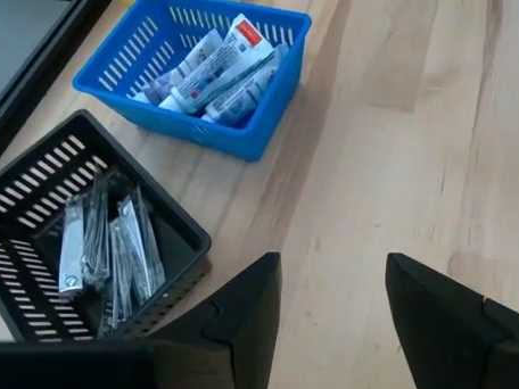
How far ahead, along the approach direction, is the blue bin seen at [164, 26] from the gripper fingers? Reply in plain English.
10.2 inches.
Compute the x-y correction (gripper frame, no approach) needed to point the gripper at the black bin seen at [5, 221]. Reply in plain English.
In the end effector's frame, pointing the fingers straight at the black bin seen at [5, 221] calls for a shift of 8.9 inches left and 1.7 inches down.
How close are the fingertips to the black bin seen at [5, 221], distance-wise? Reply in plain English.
My estimate: 10.8 inches.
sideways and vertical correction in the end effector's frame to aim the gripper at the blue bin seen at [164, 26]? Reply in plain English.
The in-plane displacement from the gripper axis to the blue bin seen at [164, 26] amounts to 5.2 inches left and 3.8 inches up.
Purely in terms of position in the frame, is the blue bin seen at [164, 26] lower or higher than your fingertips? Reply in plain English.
The blue bin seen at [164, 26] is higher in the frame.
